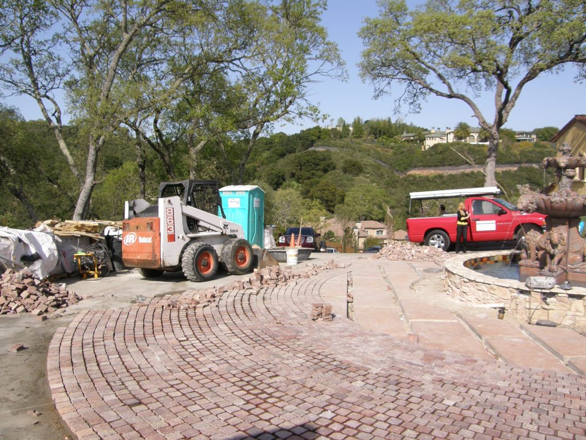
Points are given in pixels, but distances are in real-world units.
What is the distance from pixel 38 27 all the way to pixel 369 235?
187ft

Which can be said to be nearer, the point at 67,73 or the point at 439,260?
the point at 439,260

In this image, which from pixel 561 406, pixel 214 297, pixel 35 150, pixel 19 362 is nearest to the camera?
pixel 561 406

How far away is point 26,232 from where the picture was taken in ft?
31.8

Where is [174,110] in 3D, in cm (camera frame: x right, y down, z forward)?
(-555, -510, 2070)

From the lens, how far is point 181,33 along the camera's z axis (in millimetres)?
20547

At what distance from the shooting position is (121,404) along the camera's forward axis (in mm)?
3918

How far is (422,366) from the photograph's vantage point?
4855 millimetres

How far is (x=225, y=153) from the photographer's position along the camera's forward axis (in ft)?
79.6

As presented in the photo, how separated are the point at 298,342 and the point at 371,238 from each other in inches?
2366

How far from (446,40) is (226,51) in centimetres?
1037

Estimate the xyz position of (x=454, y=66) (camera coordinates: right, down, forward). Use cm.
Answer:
(744, -707, 2038)

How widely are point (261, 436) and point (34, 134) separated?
74.0 ft

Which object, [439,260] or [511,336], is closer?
[511,336]

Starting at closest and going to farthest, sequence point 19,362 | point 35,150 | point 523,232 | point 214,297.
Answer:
1. point 19,362
2. point 214,297
3. point 523,232
4. point 35,150

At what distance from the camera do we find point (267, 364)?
4.94 m

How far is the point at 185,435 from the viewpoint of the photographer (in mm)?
3385

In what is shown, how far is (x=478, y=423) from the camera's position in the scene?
11.7 feet

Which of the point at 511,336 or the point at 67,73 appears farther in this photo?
the point at 67,73

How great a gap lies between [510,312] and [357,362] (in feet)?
11.2

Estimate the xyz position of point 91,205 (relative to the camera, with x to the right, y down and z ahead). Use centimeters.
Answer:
(-1348, -94, 2959)

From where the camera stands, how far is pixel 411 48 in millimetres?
21219

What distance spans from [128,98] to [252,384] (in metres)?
15.9
